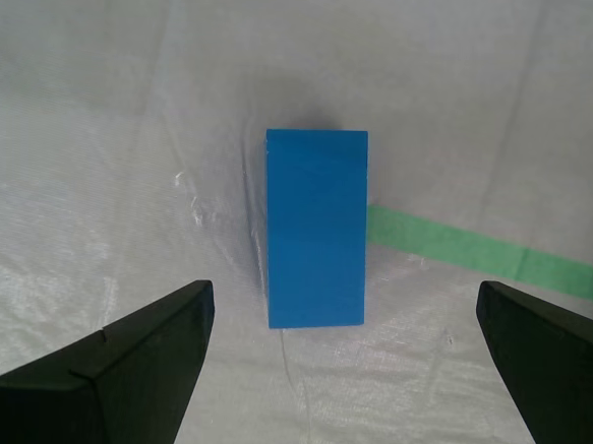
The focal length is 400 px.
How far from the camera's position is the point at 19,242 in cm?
18.8

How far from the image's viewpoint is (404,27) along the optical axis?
7.51 inches

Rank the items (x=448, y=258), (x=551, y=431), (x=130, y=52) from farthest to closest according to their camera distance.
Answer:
(x=448, y=258)
(x=130, y=52)
(x=551, y=431)

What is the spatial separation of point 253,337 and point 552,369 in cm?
14.9

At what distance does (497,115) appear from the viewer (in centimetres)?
19.9

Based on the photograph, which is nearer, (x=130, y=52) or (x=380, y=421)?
(x=130, y=52)

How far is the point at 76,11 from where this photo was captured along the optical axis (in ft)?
0.59

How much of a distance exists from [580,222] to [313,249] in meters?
0.16

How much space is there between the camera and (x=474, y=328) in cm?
21.2

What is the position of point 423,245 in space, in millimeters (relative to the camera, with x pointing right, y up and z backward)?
(66, -12, -204)

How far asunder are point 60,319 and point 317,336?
0.13 metres

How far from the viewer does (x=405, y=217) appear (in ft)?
0.66

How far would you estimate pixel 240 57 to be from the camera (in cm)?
18.7

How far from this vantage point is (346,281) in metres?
0.16

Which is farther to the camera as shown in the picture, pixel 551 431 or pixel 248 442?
pixel 248 442

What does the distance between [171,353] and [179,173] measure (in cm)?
12.4

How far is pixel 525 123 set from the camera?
0.20m

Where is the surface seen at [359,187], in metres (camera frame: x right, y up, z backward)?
(0.025, 0.013, -0.155)

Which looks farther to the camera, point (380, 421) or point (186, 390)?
point (380, 421)

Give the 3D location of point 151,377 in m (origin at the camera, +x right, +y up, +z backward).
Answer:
(-0.027, -0.029, -0.073)

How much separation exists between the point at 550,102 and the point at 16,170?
0.860 ft

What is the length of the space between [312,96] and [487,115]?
8.9 centimetres

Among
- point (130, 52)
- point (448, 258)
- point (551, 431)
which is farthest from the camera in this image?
point (448, 258)
